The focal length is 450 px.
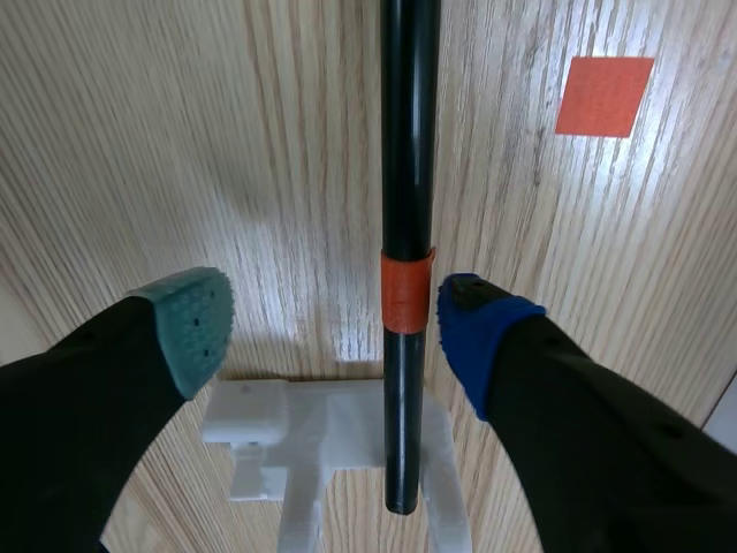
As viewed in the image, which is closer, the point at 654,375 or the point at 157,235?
the point at 157,235

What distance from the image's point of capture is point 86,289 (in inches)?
5.58

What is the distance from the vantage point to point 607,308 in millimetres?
149

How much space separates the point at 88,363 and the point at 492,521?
0.722 feet

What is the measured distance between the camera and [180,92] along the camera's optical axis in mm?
108

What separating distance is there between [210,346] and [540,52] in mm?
110

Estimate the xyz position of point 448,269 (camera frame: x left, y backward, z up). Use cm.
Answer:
(-2.2, -13.9, 0.2)

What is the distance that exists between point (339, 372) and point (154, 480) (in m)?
0.114

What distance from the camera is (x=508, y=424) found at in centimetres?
9.8

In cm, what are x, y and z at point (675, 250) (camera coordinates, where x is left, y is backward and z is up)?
(-9.1, -13.6, 0.7)

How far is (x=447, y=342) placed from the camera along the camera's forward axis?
0.390 ft

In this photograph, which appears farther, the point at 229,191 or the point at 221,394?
the point at 221,394

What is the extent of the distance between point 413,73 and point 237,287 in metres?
0.086

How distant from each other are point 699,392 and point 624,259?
80 millimetres

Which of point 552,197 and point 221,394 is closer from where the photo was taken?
point 552,197

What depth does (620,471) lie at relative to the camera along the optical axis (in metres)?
0.067

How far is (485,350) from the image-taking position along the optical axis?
0.335 ft

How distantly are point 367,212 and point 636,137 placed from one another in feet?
0.240

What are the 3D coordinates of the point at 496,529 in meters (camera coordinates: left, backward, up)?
(-0.064, -0.238, -0.136)

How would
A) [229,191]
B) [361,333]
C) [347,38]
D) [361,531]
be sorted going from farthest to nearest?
[361,531]
[361,333]
[229,191]
[347,38]

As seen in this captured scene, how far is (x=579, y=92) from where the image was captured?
0.109m

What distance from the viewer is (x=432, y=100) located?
0.093m

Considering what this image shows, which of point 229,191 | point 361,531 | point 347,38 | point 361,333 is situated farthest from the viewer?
point 361,531
